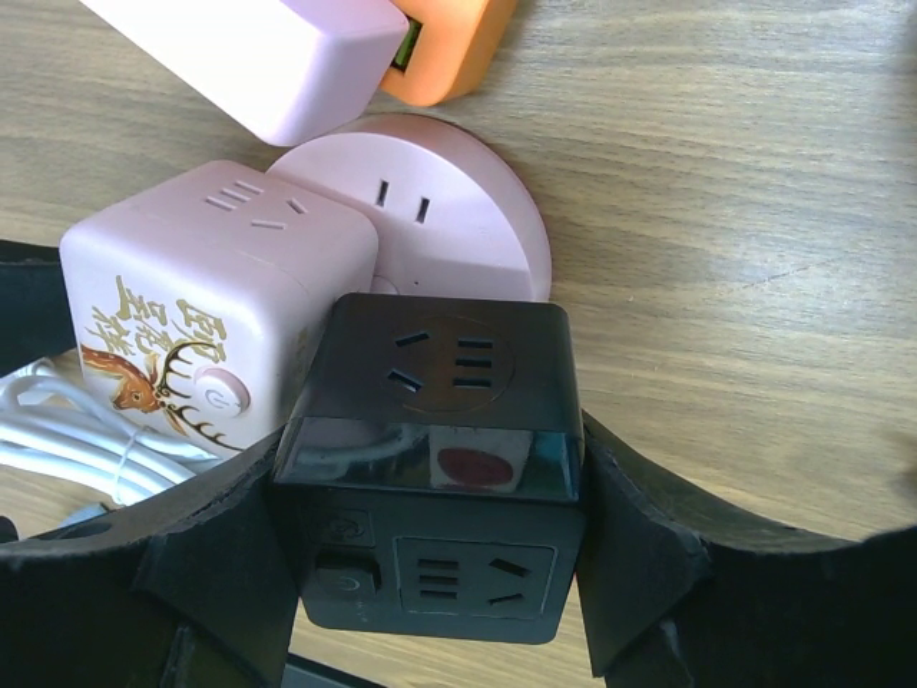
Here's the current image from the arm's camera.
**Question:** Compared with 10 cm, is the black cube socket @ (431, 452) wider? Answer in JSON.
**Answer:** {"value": false}

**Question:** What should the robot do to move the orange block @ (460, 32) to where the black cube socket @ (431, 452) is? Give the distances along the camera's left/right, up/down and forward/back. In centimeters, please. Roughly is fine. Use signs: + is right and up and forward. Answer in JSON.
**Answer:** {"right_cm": -1, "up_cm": -9, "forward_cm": -3}

